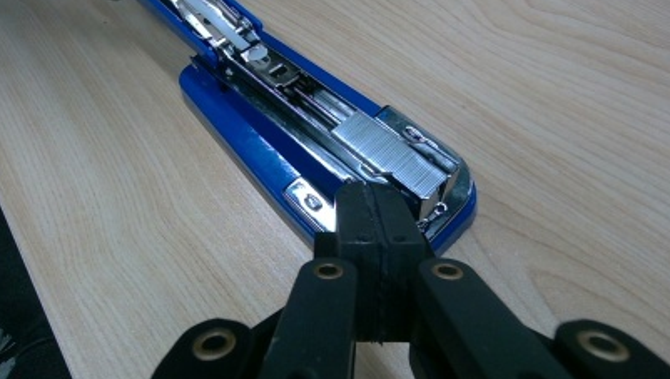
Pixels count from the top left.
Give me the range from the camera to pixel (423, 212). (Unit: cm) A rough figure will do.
10
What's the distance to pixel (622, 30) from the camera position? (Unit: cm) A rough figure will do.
17
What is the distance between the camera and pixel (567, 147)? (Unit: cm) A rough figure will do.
14
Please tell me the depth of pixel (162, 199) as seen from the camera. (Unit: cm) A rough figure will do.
14
